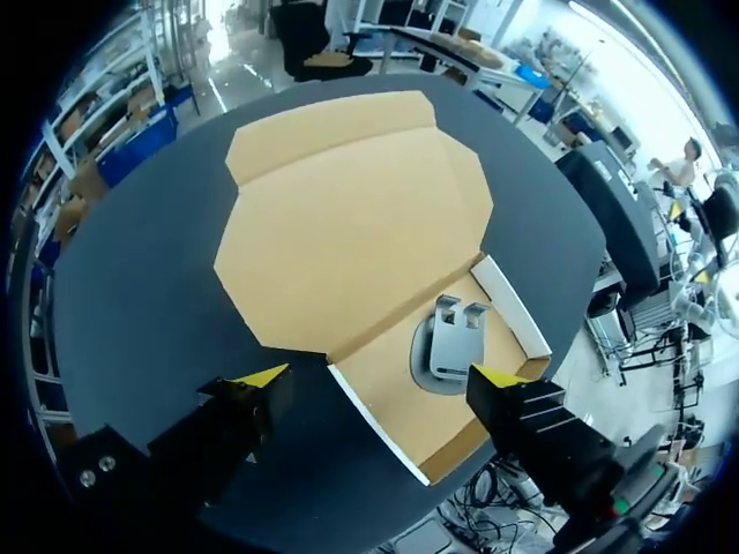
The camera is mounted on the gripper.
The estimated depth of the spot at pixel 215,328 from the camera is 0.206 meters.
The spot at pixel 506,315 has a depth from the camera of 0.261 meters.
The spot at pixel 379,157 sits 0.177 meters from the camera.
